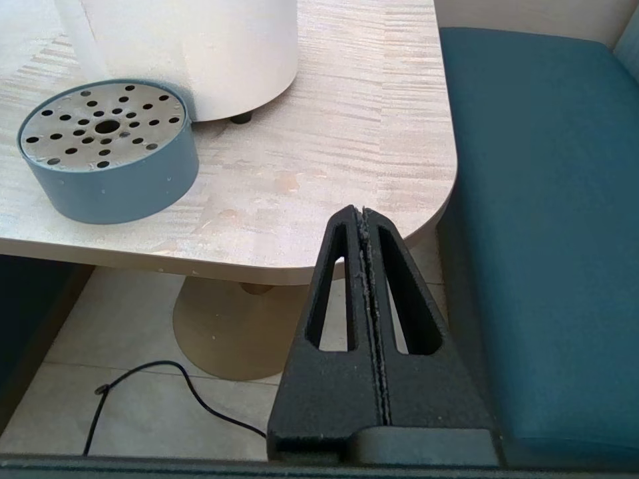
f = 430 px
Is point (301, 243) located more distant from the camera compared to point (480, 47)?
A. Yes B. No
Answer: B
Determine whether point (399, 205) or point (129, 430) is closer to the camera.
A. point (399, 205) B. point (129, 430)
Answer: A
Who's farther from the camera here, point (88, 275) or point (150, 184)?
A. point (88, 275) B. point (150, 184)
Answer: A
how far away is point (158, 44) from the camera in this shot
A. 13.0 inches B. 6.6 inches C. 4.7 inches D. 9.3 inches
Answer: A
